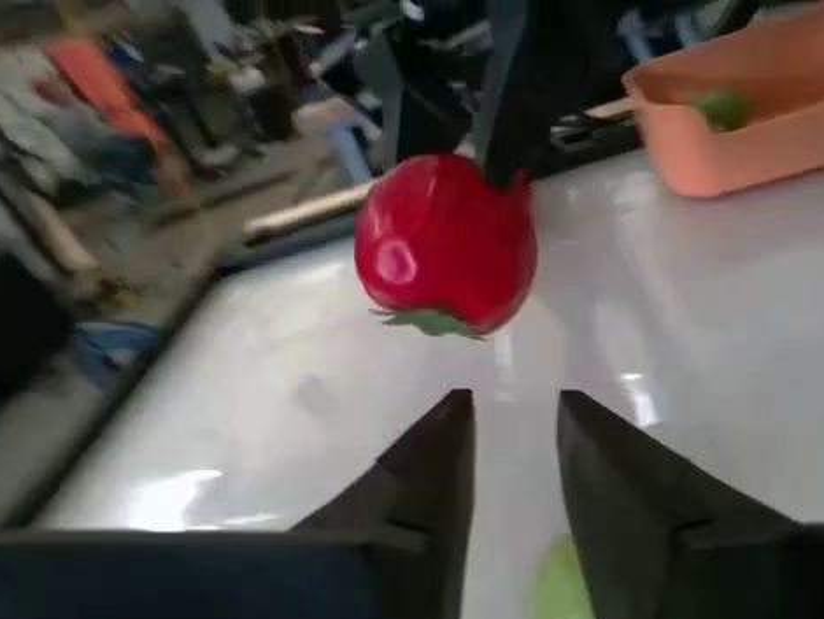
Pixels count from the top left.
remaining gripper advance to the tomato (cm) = 8
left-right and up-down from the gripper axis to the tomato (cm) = left by 2 / up by 2
